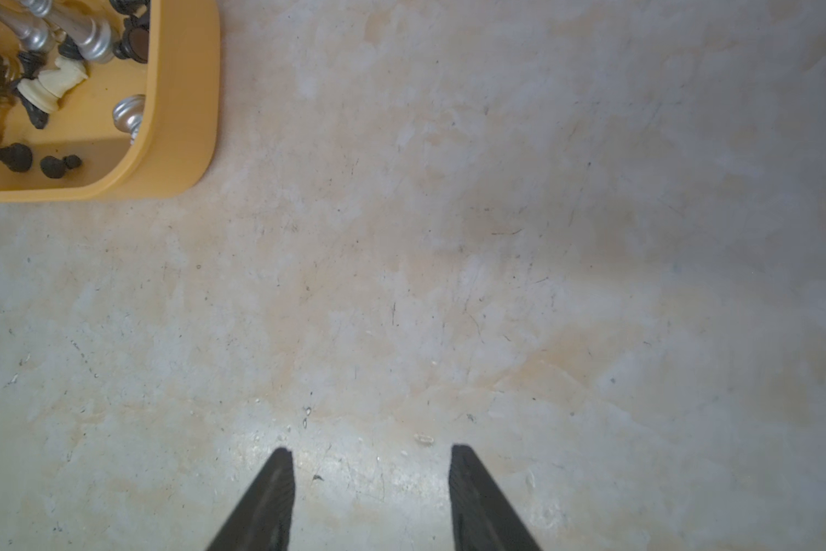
gripper-frame up/down to the box seen at column 186, row 82 (centimeters; count up as positive) = 6.9
side offset from the fingertips to the box seen at column 186, row 82 (centimeters; count right as positive) = -10.7
the box seen at column 186, row 82 forward separation from the fingertips along the tool axis (centimeters) = 15.8
